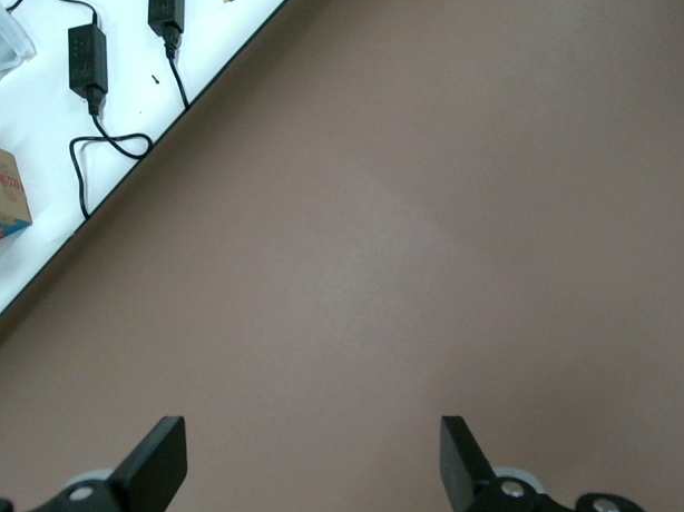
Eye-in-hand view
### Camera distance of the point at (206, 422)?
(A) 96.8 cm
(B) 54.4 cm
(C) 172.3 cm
B

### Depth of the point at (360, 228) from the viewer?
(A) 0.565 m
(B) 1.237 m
A

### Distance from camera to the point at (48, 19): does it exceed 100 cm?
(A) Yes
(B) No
B

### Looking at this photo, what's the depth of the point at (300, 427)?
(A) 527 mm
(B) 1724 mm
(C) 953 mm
A

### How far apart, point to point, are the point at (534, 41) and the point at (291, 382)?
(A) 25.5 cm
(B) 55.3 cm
B

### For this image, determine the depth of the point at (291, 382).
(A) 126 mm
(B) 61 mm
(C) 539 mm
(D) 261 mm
C

